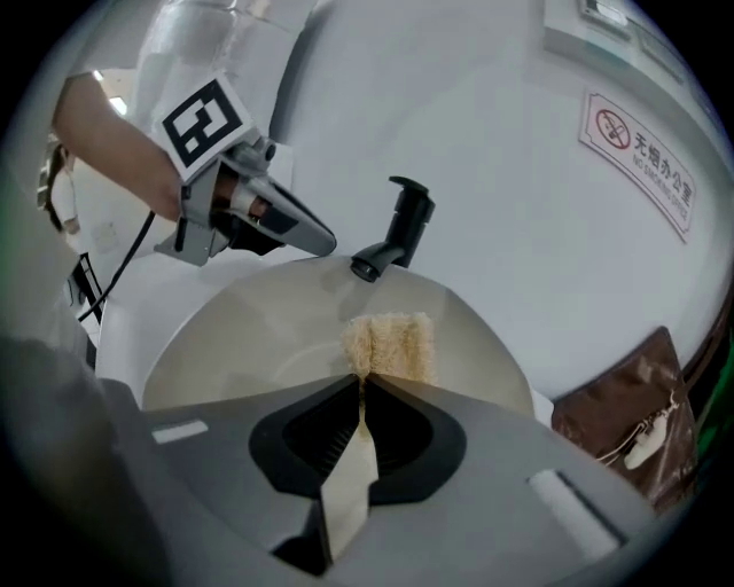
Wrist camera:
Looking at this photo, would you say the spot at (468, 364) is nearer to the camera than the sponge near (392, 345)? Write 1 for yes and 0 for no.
0
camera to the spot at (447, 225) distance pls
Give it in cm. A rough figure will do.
~25cm.
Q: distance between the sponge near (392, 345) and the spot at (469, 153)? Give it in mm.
~288mm.
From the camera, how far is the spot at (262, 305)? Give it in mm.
~163mm.
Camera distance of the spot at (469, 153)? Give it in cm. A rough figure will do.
~19cm.
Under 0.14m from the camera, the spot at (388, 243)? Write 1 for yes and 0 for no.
0
